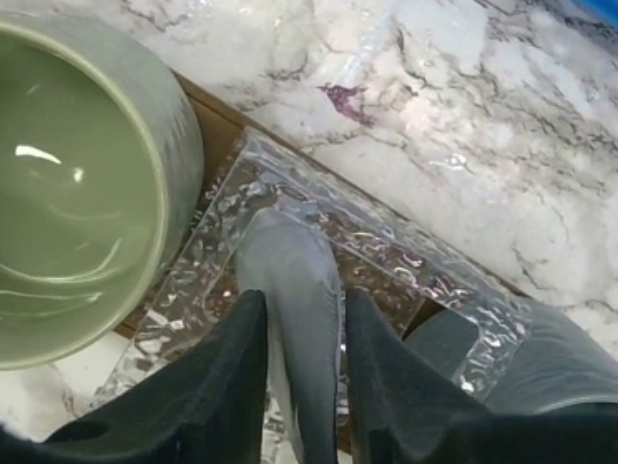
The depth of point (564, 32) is 282 mm.
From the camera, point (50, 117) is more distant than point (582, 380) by 36 mm.
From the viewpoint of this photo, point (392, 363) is 99 mm away.
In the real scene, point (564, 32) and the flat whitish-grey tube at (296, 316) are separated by 220 mm, point to point.
